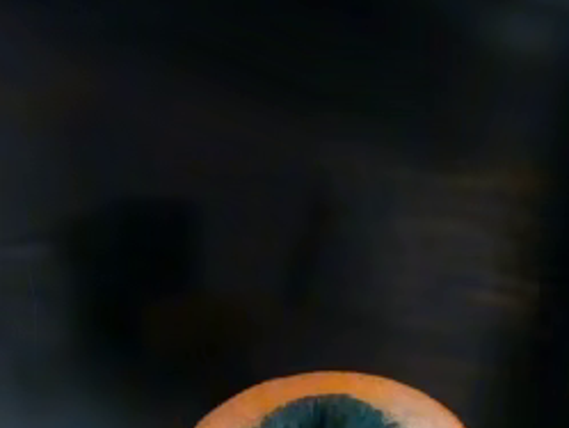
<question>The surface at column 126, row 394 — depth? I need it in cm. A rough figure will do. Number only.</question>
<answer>17</answer>
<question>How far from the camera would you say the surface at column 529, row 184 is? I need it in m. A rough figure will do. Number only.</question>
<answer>0.20</answer>
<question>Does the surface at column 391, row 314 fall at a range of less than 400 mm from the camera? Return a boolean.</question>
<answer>True</answer>
